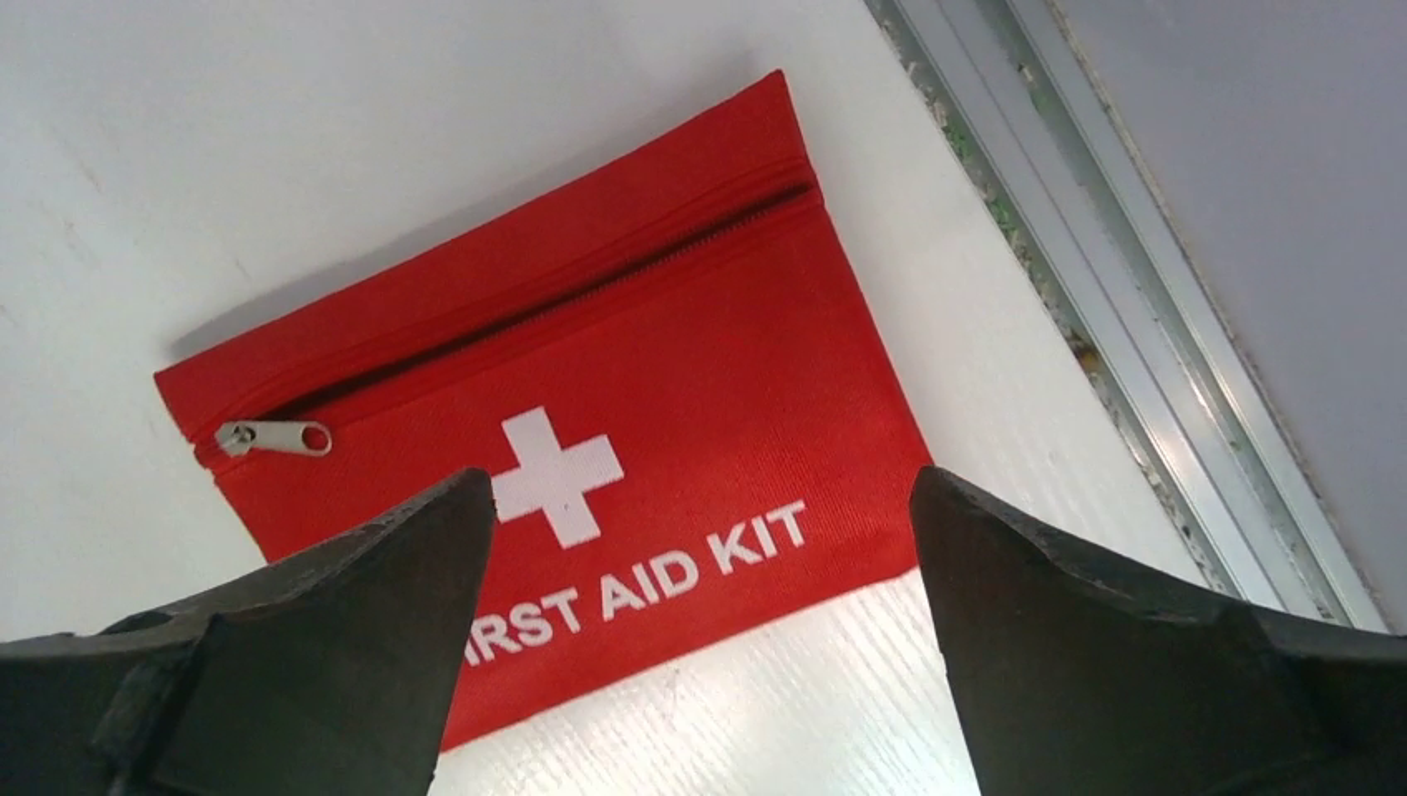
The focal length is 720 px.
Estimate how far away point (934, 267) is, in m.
0.198
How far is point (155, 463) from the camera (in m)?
0.210
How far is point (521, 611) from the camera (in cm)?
19.2
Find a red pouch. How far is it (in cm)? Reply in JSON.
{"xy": [618, 352], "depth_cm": 17.5}
